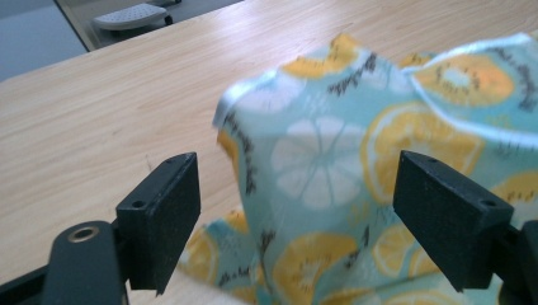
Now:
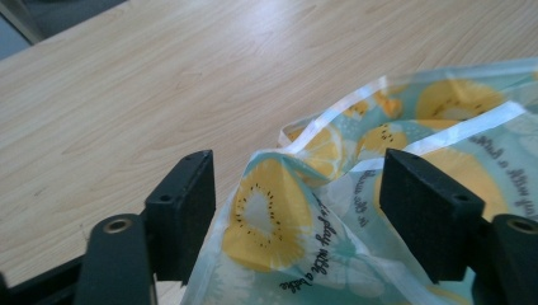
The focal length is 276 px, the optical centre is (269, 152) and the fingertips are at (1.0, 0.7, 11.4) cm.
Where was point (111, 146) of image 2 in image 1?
[176, 106]
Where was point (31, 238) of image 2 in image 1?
[106, 161]
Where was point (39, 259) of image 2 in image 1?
[111, 176]
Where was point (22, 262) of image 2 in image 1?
[97, 177]
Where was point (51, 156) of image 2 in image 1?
[128, 110]
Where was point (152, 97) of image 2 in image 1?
[213, 75]
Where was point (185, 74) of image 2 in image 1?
[241, 62]
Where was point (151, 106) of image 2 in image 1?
[212, 81]
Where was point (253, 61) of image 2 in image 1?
[297, 57]
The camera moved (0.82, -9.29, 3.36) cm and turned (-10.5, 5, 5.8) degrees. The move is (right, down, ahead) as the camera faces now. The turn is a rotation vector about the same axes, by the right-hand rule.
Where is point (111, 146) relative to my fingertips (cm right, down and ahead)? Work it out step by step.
Match in image 1: (176, 106)
Lens distortion: small
Without the rotation = (176, 106) rotated by (10.5, -5, -5.8) degrees = (136, 61)
Disparity in y = 61 − 146 = -85 px
Pixels from centre = 61 − 152 = -91 px
Depth = (focal length × move down − pixels from centre × move ahead) ÷ disparity = (276 × (-9.29) − (-91) × 3.36) ÷ (-85) = (-2564.04 − (-305.76)) ÷ (-85) = -2258.28 ÷ (-85) = 26.6 cm
Right of the camera = (x − centre x) × depth ÷ focal length = (111 − 269) × 26.6 ÷ 276 = -15.2 cm
Down from the camera = (y − centre y) × depth ÷ focal length = (146 − 152) × 26.6 ÷ 276 = -0.6 cm
From the fingertips = (right, down, depth) − fingertips = (-15.2, -0.6, 26.6) − (1.0, 0.7, 11.4) = (-16.2, -1.3, 15.2) cm
Between the fingers? no
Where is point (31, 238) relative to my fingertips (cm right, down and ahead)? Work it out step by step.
Match in image 1: (106, 161)
Lens distortion: small
Without the rotation = (106, 161) rotated by (10.5, -5, -5.8) degrees = (70, 128)
Disparity in y = 128 − 238 = -110 px
Pixels from centre = 128 − 152 = -24 px
Depth = (focal length × move down − pixels from centre × move ahead) ÷ disparity = (276 × (-9.29) − (-24) × 3.36) ÷ (-110) = (-2564.04 − (-80.64)) ÷ (-110) = -2483.4 ÷ (-110) = 22.6 cm
Right of the camera ≈ -19.7 cm
Down from the camera ≈ 7.0 cm
From the fingertips = (right, down, depth) − fingertips = (-19.7, 7.0, 22.6) − (1.0, 0.7, 11.4) = (-20.7, 6.3, 11.2) cm
Between the fingers? no
